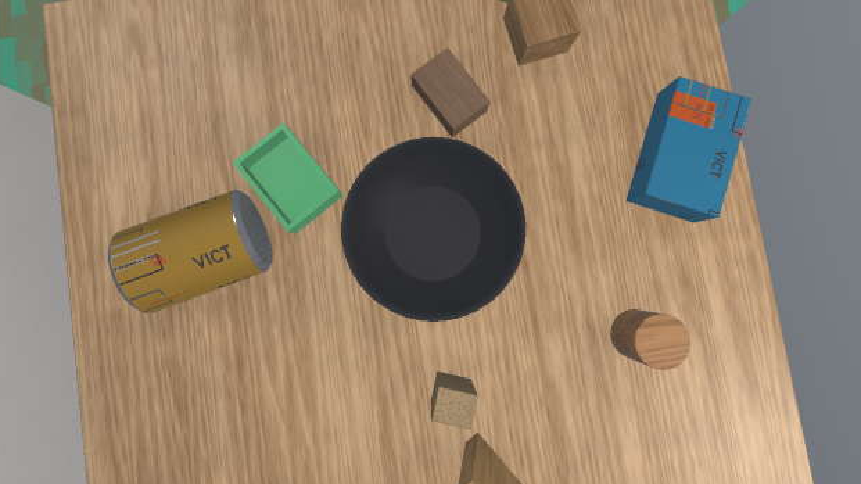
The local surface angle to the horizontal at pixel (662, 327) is 0°.
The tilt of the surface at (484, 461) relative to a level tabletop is 79°.
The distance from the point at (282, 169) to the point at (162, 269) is 136mm.
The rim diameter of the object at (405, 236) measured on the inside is 146mm.
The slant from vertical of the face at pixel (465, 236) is 90°.
